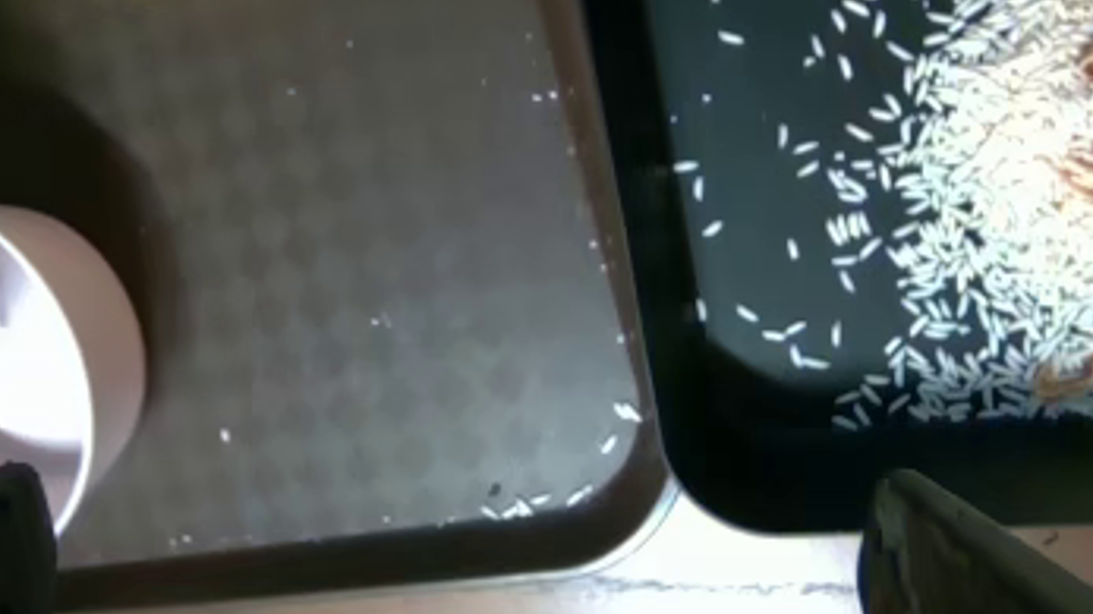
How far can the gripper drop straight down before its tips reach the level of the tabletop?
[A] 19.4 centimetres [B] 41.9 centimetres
A

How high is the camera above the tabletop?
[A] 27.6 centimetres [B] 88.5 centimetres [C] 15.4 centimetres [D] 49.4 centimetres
A

